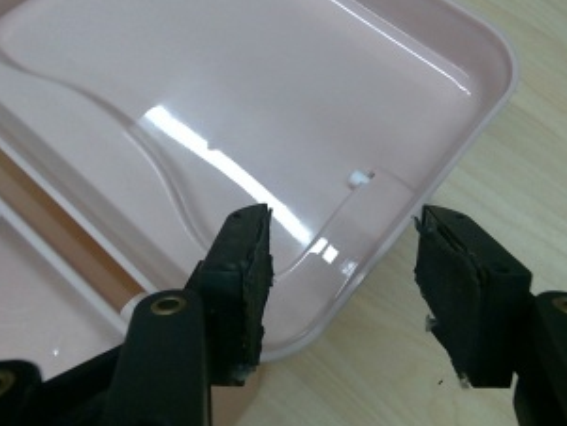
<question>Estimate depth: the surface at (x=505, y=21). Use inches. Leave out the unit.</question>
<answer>10.4</answer>
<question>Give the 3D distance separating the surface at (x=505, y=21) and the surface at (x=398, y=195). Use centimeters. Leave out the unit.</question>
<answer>20.0</answer>
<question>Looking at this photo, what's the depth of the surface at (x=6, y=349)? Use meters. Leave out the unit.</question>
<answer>0.249</answer>
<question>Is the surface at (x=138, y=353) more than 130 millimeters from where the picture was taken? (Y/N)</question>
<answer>N.</answer>
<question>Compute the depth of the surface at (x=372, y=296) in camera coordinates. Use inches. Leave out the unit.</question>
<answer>9.2</answer>
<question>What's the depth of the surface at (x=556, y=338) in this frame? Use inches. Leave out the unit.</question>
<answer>2.3</answer>
